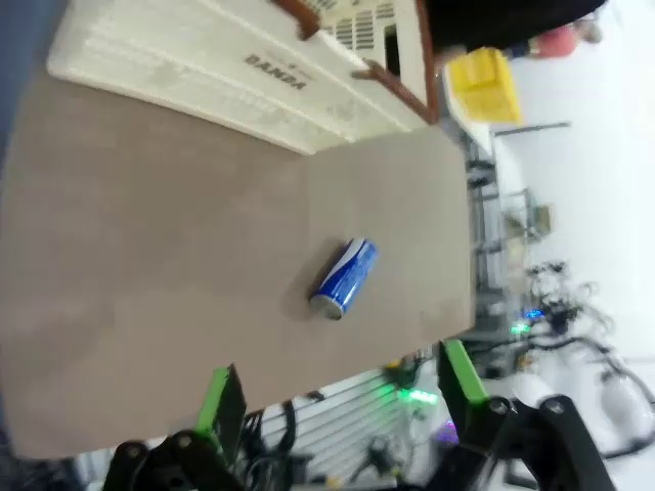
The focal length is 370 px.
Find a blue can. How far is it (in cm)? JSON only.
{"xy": [335, 296], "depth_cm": 49.7}
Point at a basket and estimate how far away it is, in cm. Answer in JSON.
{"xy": [481, 74], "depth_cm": 106.2}
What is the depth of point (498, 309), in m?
2.906
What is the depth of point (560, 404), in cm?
8.9
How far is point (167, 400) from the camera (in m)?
0.339
